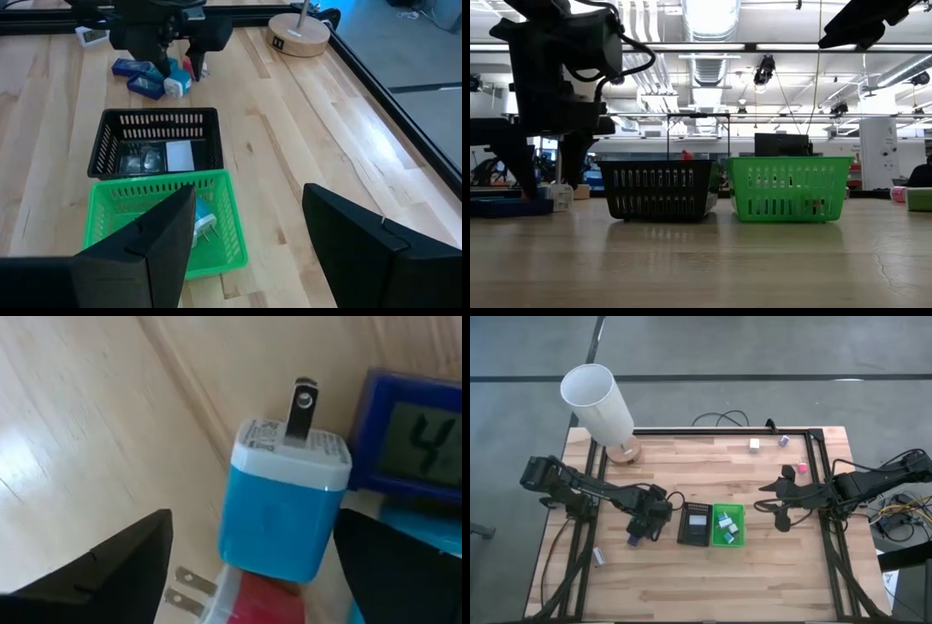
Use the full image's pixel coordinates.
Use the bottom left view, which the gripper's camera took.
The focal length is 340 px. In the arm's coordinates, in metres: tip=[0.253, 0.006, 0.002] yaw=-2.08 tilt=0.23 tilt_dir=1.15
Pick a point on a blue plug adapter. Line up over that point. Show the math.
Blue plug adapter: pixel (285, 506)
Going straight down, the gripper lands at: (256, 520)
Offset right in the image ~ 0.009 m
Offset up in the image ~ 0.014 m
Image right, in the arm's axes = (cos(yaw), sin(yaw)) = (cos(-2.08), sin(-2.08)) = (-0.487, -0.873)
Image up, in the arm's axes = (-sin(yaw), cos(yaw)) = (0.873, -0.487)
Move = offset right * image right + offset up * image up = 0.009 * (-0.487, -0.873) + 0.014 * (0.873, -0.487) = (0.008, -0.015) m
Goal = tip + move = (0.253, 0.006) + (0.008, -0.015) = (0.261, -0.009) m
Distance to move = sqrt(0.008**2 + (-0.015)**2) = 0.017 m
Lined up before moving (within 0.02 m)? 0.017 < 0.02, so yes
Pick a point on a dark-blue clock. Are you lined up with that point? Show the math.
Dark-blue clock: pixel (460, 458)
Going straight down, the gripper lands at: (256, 520)
Offset right in the image ~ 0.057 m
Offset up in the image ~ 0.024 m
Image right, in the arm's axes = (cos(yaw), sin(yaw)) = (cos(-2.08), sin(-2.08)) = (-0.487, -0.873)
Image up, in the arm's axes = (-sin(yaw), cos(yaw)) = (0.873, -0.487)
Move = offset right * image right + offset up * image up = 0.057 * (-0.487, -0.873) + 0.024 * (0.873, -0.487) = (-0.007, -0.061) m
Goal = tip + move = (0.253, 0.006) + (-0.007, -0.061) = (0.246, -0.055) m
Distance to move = sqrt((-0.007)**2 + (-0.061)**2) = 0.061 m
Lined up (within 0.02 m)? 0.061 >= 0.02, so no
